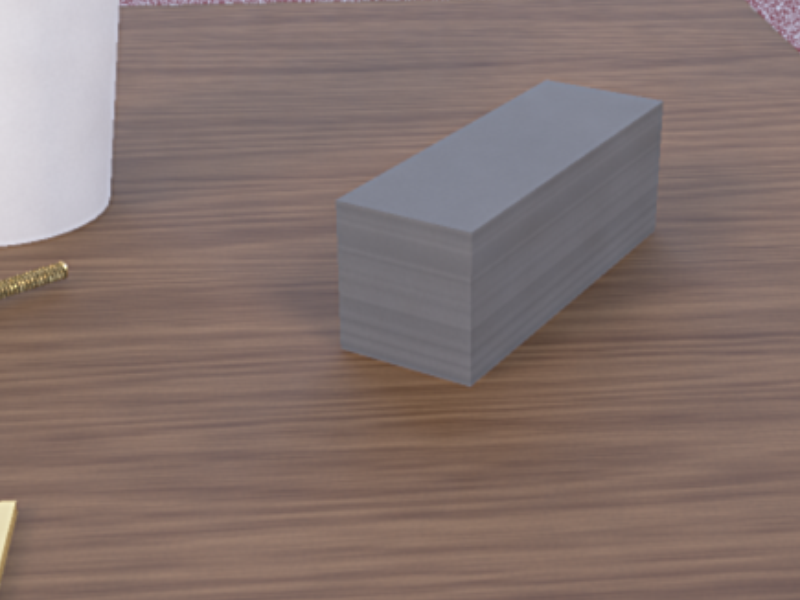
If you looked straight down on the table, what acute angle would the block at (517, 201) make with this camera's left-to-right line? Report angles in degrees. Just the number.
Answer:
57
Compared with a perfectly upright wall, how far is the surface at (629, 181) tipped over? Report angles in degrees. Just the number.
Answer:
0
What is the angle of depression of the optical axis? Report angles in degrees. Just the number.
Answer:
26
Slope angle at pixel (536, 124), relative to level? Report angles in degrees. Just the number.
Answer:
0
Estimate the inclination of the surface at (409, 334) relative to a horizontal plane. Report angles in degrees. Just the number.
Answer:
90
